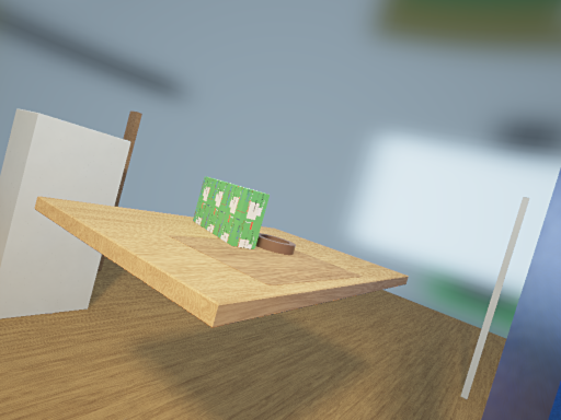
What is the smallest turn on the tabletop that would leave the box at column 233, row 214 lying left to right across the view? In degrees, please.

55

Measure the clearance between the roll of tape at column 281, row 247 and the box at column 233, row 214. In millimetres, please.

29

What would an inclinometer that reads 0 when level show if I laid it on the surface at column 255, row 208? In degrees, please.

90

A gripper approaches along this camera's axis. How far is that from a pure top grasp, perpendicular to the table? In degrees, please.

88

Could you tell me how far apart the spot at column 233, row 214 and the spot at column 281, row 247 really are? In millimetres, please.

138

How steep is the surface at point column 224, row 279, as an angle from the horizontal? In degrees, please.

0

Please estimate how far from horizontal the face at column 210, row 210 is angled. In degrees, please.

90

